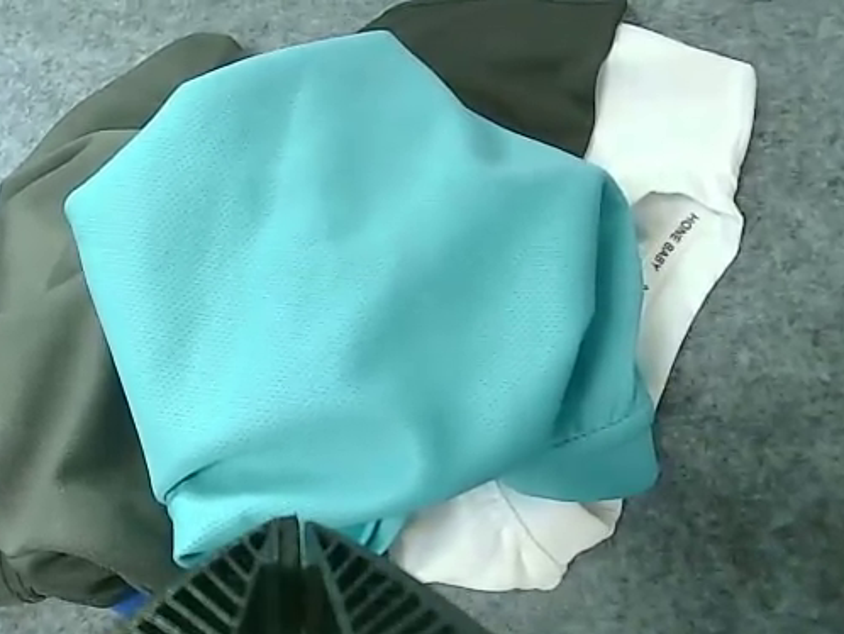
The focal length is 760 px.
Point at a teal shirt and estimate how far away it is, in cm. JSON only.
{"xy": [365, 292], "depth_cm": 19.8}
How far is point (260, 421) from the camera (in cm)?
19.6
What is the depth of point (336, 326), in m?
0.196
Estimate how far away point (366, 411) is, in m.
0.193
